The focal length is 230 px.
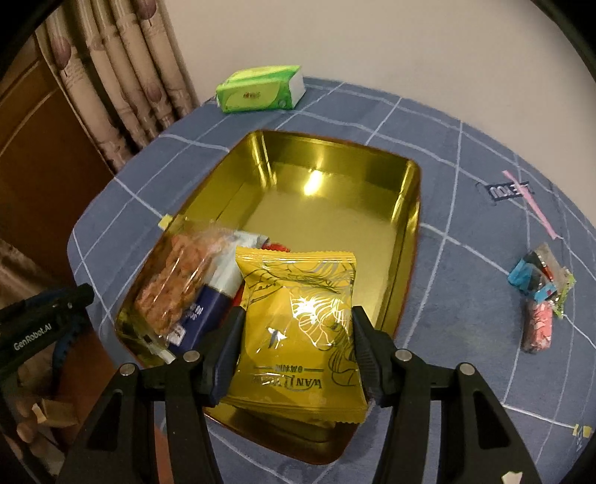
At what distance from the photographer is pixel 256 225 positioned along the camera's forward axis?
8.54 inches

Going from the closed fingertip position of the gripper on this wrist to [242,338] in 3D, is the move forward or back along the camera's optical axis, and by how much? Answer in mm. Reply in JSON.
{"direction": "back", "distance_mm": 28}

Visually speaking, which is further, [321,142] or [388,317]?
[321,142]

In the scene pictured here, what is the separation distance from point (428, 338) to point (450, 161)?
0.23m

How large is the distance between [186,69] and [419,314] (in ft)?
3.16

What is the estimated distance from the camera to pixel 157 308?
135 millimetres

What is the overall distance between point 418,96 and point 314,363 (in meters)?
0.47

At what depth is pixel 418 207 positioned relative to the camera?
152 mm

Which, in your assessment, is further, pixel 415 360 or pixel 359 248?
pixel 359 248

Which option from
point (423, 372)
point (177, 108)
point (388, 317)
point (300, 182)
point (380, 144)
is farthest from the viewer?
point (177, 108)

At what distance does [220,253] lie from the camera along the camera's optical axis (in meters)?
0.17

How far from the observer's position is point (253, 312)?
0.358 feet

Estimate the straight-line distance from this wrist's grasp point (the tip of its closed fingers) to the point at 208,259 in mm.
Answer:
77

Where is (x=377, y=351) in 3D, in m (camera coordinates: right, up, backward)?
(0.031, -0.038, -0.079)

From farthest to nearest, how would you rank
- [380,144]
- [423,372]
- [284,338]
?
[380,144] → [284,338] → [423,372]

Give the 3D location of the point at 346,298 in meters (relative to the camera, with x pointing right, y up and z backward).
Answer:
(0.025, -0.023, -0.113)

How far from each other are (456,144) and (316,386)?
368 mm

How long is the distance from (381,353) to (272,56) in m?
0.62

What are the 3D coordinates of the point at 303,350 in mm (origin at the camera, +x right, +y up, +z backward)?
(3, -44, -98)

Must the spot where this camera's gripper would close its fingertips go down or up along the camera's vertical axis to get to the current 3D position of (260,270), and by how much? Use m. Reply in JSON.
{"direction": "up", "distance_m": 0.026}

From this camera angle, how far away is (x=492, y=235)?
185 mm

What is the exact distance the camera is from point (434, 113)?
1.011 feet

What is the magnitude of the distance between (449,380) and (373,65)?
0.50m

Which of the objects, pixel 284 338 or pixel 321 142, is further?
pixel 321 142

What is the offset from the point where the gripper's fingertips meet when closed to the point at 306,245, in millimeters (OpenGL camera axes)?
(7, 42, -71)

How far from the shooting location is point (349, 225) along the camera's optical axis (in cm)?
20.7

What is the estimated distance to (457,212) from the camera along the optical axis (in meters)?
0.20
